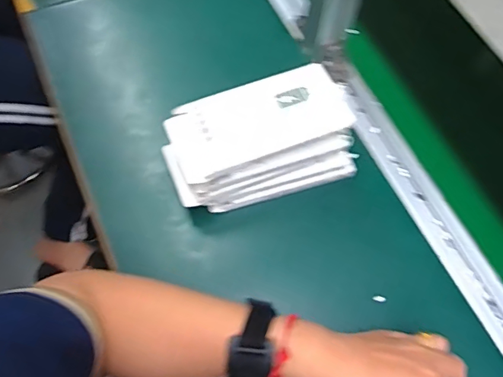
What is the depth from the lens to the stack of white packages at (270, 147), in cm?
47.2
